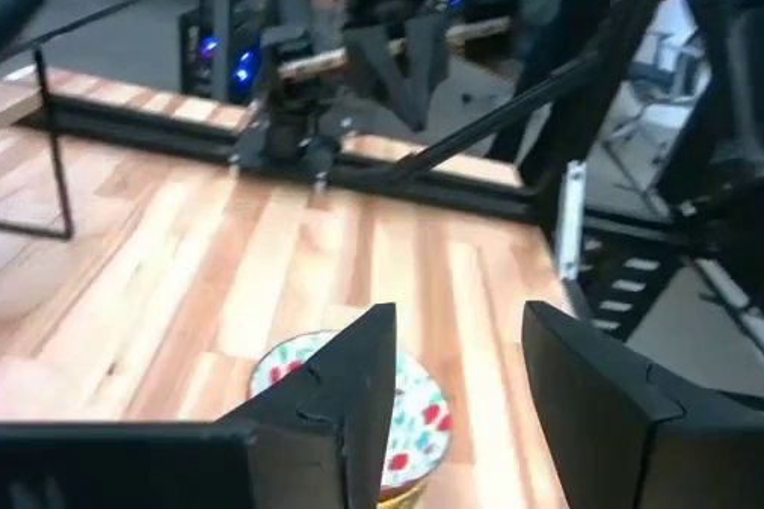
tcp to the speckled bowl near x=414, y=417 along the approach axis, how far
Roughly 16.3cm.

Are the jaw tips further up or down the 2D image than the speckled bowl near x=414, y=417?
Up.

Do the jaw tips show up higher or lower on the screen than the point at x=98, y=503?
Higher.

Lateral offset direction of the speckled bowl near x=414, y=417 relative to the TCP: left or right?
Left.

